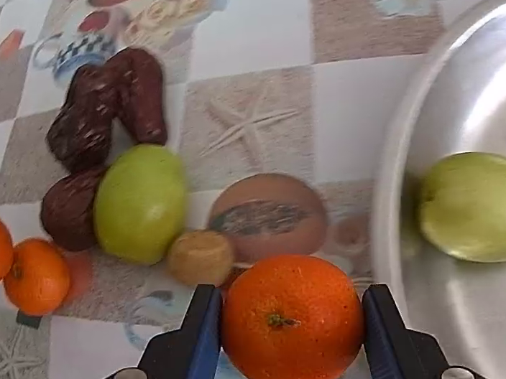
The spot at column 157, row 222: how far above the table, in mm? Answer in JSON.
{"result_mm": 25}
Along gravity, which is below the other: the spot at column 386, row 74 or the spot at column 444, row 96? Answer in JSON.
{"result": "spot at column 386, row 74"}
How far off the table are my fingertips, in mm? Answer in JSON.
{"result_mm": 35}
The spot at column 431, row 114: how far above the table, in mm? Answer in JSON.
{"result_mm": 23}
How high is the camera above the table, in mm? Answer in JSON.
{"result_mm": 165}
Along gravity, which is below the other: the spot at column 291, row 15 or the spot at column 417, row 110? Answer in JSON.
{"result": "spot at column 291, row 15"}
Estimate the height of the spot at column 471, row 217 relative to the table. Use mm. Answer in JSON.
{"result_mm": 32}
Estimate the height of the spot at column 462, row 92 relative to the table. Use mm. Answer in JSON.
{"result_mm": 16}
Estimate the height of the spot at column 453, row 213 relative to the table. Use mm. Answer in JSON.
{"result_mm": 31}
